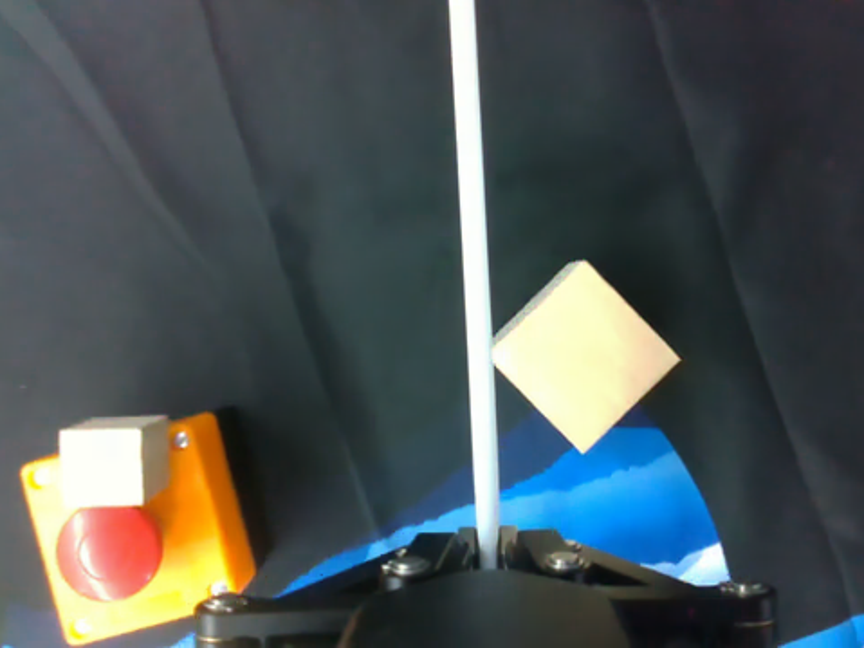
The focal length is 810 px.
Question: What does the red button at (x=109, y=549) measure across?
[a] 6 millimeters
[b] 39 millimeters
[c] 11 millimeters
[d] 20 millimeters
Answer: b

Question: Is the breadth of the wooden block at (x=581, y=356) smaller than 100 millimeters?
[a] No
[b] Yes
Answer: b

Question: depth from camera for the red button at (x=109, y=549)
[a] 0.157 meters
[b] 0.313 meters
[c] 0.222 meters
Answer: b

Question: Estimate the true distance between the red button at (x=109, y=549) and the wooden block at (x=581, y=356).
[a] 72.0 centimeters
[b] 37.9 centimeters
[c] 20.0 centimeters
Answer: c

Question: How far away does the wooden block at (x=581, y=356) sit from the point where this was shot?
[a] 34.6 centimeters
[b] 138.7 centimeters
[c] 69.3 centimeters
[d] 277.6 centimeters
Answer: a

